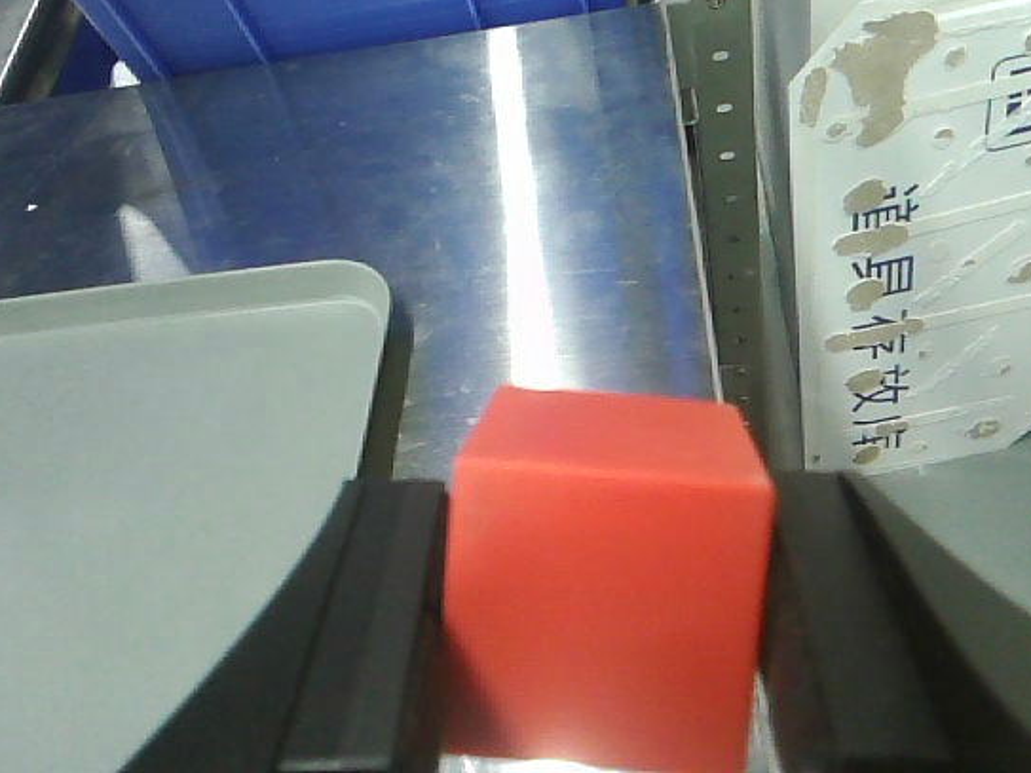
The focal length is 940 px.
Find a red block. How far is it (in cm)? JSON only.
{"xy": [610, 515], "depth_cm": 9.6}
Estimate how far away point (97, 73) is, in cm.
69.3
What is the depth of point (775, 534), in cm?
10.1
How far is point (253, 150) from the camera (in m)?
0.503
